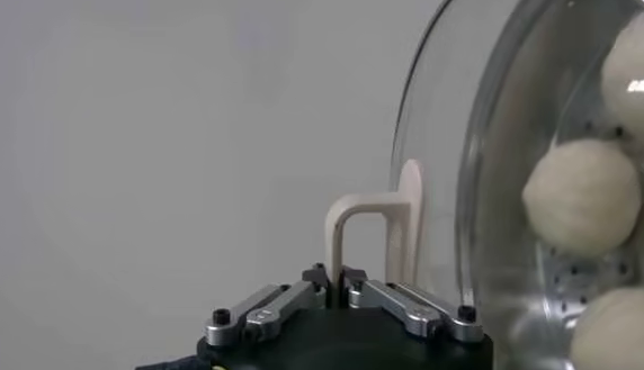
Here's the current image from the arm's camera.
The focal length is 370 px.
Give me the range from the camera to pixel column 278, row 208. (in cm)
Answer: 55 centimeters
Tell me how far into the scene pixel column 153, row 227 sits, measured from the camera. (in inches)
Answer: 22 inches
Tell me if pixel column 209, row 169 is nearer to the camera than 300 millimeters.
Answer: no
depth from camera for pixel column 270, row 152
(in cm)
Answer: 53 centimeters
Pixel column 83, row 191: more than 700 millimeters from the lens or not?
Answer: no
